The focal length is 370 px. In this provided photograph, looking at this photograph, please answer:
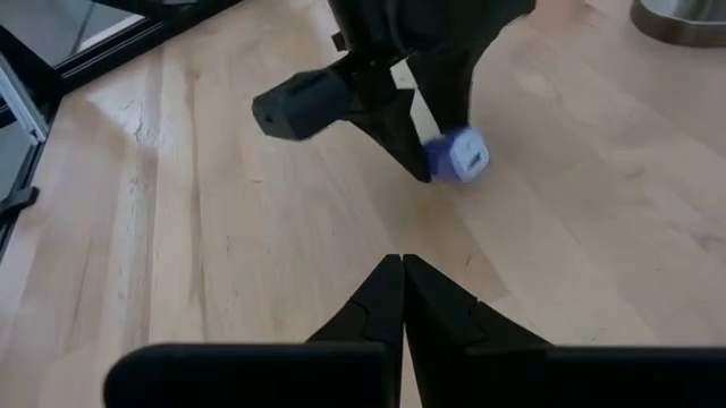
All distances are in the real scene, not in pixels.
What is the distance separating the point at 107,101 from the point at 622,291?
622 millimetres

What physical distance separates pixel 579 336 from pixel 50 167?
582mm

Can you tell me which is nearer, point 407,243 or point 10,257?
point 407,243

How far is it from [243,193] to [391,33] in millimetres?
190

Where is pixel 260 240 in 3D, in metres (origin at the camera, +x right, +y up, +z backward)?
(-0.079, -0.025, -0.280)

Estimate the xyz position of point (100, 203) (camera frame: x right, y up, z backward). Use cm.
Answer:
(-27.3, 0.5, -37.7)

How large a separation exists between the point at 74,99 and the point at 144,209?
0.350 m

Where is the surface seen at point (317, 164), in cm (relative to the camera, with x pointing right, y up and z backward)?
(-3.9, 3.6, -30.6)

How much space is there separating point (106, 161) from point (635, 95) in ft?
1.677

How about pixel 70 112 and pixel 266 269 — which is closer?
pixel 266 269

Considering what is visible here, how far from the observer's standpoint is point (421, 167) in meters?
0.245

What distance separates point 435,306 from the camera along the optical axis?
0.071m

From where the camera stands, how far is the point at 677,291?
17.7cm

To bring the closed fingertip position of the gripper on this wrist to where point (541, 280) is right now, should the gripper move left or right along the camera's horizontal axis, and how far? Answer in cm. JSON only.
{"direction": "right", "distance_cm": 8.6}

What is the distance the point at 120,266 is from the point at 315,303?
0.195 m

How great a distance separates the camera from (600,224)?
0.206m

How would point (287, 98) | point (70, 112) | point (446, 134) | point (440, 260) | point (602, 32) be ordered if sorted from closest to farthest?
point (287, 98) < point (440, 260) < point (446, 134) < point (602, 32) < point (70, 112)

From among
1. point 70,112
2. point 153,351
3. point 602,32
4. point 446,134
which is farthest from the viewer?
point 70,112

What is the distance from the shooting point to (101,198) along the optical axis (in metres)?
0.381

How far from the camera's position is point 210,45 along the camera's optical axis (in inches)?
19.79

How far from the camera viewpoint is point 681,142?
0.217m

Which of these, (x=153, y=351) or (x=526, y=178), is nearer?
(x=153, y=351)

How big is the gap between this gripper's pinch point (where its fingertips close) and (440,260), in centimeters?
12.2

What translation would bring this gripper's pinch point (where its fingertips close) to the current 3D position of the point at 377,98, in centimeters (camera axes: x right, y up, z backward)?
(-0.4, 7.9, -9.3)

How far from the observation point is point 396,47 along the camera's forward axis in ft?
0.638

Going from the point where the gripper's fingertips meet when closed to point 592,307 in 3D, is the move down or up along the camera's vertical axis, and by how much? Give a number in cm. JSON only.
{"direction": "down", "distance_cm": 3.2}

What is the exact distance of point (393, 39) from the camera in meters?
0.191
